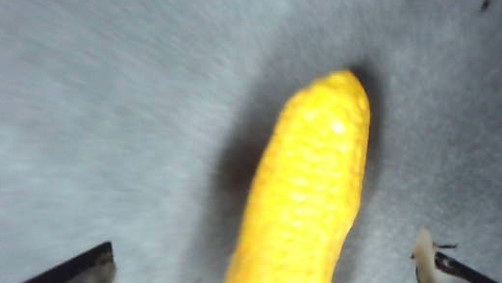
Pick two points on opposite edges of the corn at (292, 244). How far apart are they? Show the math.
Actual size ≈ 3.5 cm
Edges: (240, 227), (338, 259)
Size in pixels = √((338 − 240)² + (259 − 227)²) = 103 px
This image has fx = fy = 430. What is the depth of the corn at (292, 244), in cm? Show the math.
Distance from the camera = focal length × actual size / size in pixels = 430 × 3.5 / 103 = 14.6 cm
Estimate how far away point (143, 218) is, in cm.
17.8
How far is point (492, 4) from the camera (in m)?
0.164
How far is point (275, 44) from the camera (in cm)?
17.0
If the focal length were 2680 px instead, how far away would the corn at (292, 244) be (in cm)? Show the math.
Distance from the camera = focal length × actual size / size in pixels = 2680 × 3.5 / 103 = 91.1 cm
